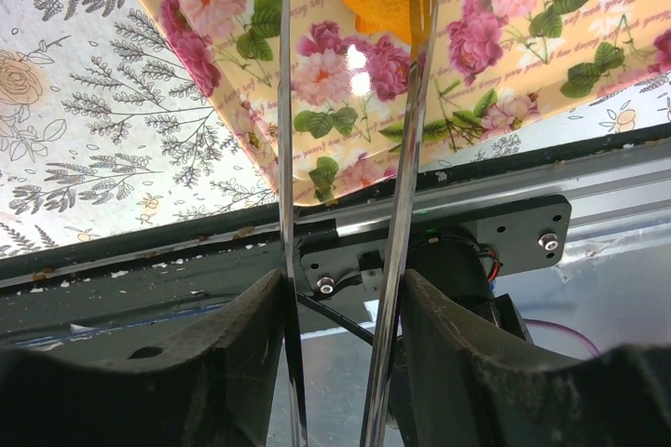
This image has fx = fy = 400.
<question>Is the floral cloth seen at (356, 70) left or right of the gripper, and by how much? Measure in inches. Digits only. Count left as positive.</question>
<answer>-0.3</answer>
